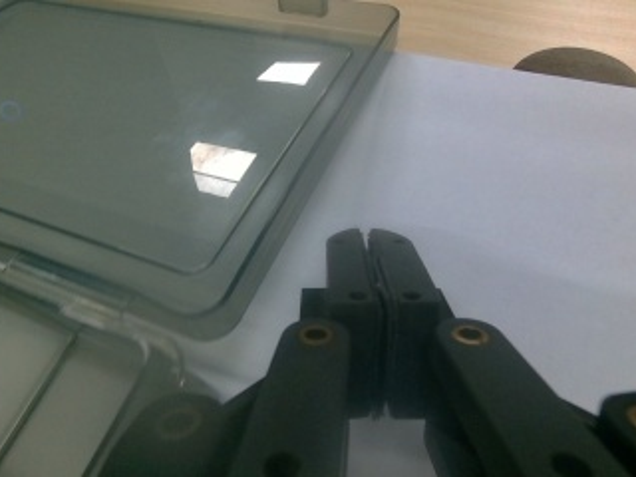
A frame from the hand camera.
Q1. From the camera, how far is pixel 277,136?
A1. 14.4 centimeters

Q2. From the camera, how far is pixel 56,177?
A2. 13.9 centimeters

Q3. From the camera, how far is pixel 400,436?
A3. 8.1 centimeters

